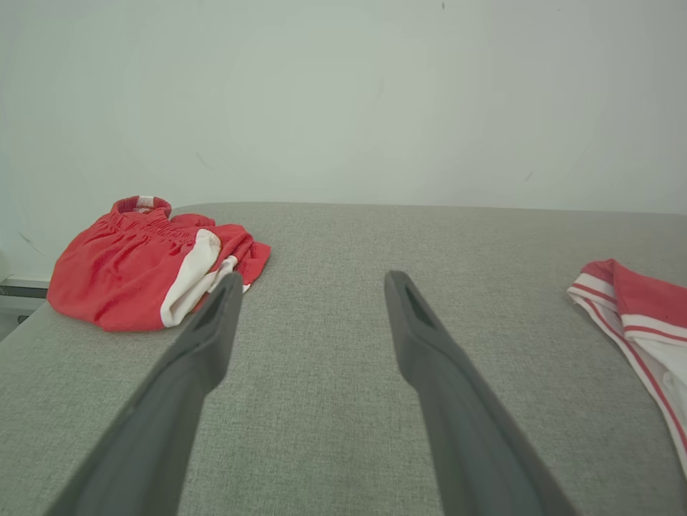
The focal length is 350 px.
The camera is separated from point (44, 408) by 201 mm.
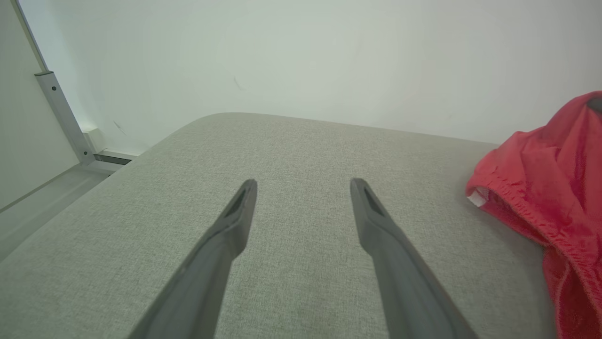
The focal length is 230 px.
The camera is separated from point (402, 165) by 323 mm.
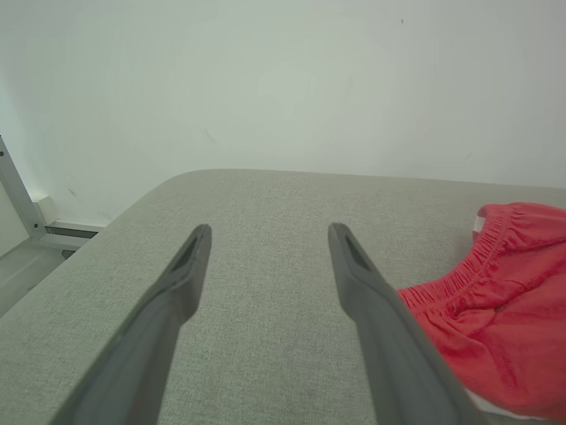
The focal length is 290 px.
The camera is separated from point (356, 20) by 551 mm.
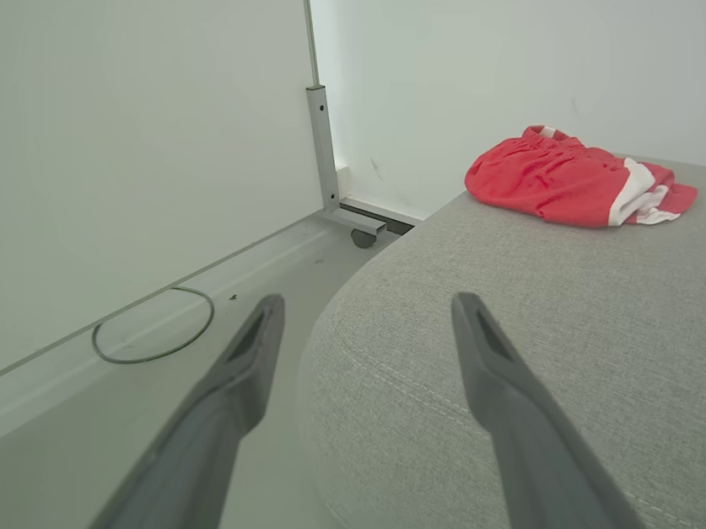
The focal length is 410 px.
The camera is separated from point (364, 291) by 355 mm.
